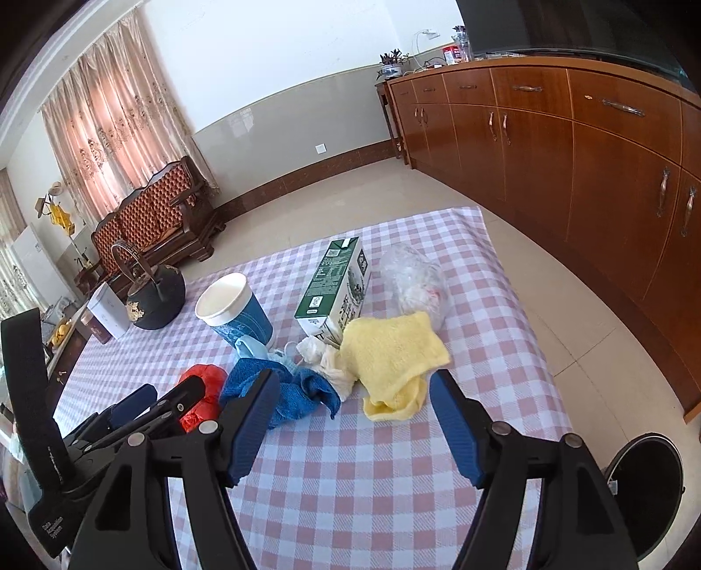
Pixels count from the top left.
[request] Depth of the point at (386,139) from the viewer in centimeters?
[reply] 222.6
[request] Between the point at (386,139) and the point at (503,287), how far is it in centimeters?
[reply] 249.6
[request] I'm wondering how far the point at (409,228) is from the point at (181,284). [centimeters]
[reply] 43.4
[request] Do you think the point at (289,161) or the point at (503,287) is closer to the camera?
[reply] point at (503,287)
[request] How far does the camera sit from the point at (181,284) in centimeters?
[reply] 45.0
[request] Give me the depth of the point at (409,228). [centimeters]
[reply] 39.8
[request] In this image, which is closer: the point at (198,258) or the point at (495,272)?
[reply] point at (495,272)
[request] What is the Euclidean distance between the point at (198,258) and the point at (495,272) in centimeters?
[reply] 214.4
